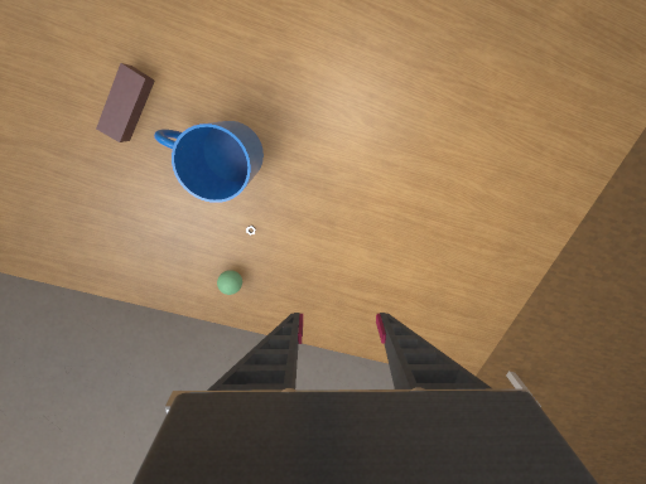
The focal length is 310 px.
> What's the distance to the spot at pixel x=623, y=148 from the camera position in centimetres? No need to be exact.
46 centimeters, roughly.
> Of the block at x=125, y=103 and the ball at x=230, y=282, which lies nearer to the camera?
That's the block.
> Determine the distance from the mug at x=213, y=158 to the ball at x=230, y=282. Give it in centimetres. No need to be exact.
19 centimeters
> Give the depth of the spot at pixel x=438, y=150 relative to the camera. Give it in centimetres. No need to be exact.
Maybe 45 centimeters.
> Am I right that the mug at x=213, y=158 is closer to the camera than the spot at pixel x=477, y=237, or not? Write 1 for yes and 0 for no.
1
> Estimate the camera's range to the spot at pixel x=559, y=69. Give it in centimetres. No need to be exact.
It's about 42 centimeters away.
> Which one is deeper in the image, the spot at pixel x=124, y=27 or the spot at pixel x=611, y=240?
The more distant is the spot at pixel x=611, y=240.
